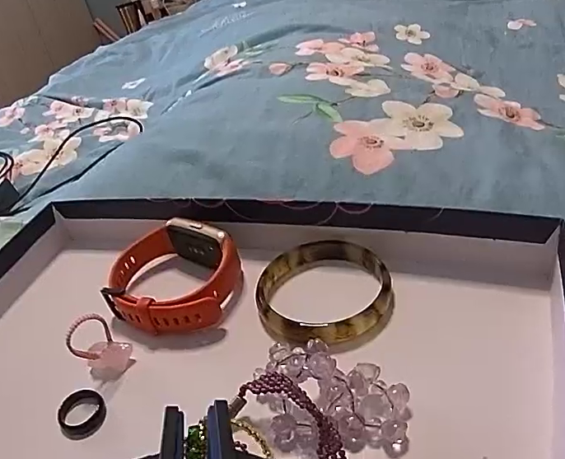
Q: In this picture, how far from the camera is pixel column 152, row 332 in cm? Tell me briefly.
A: Roughly 22.9 cm.
Q: Tell me the distance between pixel column 428, row 362 and pixel column 153, row 128. (in cm) Tell me briefly.
A: Somewhere around 48.4 cm.
Q: Depth of pixel column 428, row 362 from the viewer in cm? Tell me briefly.
A: Estimated at 19.3 cm.
Q: distance pixel column 152, row 332 and pixel column 67, row 30
(in cm) Tell me briefly.
A: About 280.2 cm apart.
Q: whats closer to the camera pixel column 67, row 30 or pixel column 207, row 193
Answer in a sentence.
A: It looks like pixel column 207, row 193 is nearer.
Q: Tell me the distance between pixel column 207, row 193 and pixel column 363, row 206. (in cm) Tell me briefly.
A: Just about 26.4 cm.
